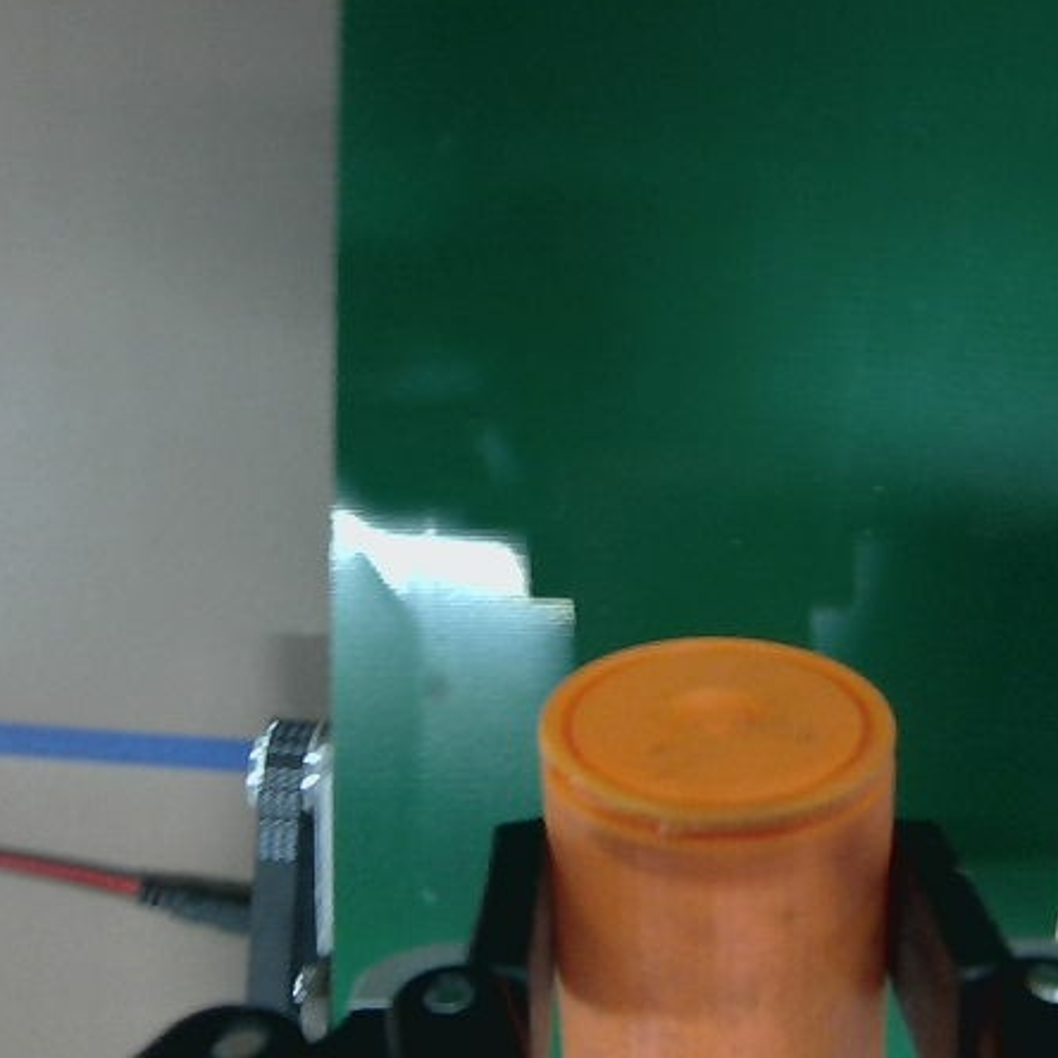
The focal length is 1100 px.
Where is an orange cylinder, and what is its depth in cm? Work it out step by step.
Position in the image: (713, 766)
Opposite edges: (551, 848), (890, 848)
Size in the image = 890 − 551 = 339 px
Actual size ≈ 4.2 cm
Distance = focal length × actual size ÷ size in the image = 1100 × 4.2 ÷ 339 = 13.6 cm
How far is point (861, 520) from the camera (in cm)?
20.5
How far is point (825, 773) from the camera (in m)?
0.132
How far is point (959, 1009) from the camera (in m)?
0.108
